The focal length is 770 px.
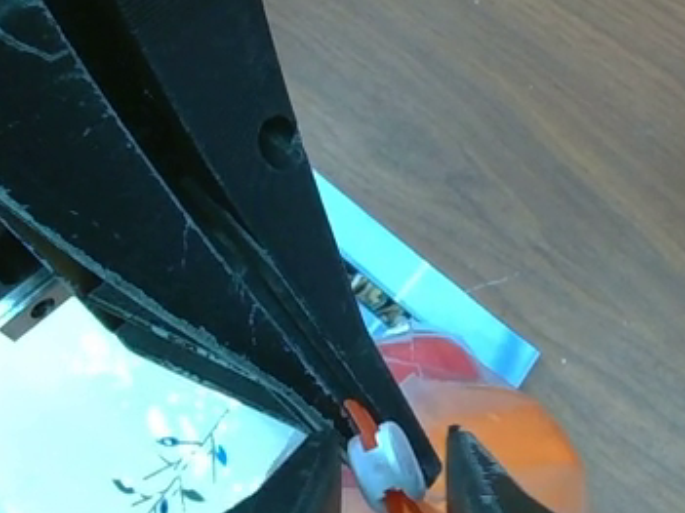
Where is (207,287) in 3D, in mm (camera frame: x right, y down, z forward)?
(-23, 6, 132)

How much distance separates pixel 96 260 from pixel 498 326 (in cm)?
30.4

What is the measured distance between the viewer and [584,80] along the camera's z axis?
0.419 m

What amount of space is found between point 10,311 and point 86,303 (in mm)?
18

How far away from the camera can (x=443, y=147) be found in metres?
0.427

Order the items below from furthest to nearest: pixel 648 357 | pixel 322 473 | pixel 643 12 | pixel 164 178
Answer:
pixel 643 12
pixel 648 357
pixel 164 178
pixel 322 473

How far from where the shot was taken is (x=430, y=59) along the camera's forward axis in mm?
438

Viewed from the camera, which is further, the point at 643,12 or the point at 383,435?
the point at 643,12

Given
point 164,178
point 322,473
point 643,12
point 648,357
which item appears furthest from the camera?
point 643,12

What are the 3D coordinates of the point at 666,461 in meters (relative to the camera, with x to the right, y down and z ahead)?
(0.165, 0.104, 0.371)

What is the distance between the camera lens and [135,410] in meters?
0.421

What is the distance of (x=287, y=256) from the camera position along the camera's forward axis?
0.137 metres

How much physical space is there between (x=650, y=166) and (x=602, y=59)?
6.5 cm

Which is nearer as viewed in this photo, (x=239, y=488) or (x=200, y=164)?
(x=200, y=164)

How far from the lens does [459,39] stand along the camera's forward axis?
1.435 ft

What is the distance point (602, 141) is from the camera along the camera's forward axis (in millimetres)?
411

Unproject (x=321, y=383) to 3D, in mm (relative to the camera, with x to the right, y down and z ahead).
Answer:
(-4, 24, 144)

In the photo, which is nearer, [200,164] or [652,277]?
[200,164]

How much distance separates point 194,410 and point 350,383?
0.286 metres

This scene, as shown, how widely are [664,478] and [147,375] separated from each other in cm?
28.0

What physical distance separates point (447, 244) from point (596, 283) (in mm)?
81

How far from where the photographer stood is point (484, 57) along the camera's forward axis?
0.432 metres

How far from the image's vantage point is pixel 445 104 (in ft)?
1.416
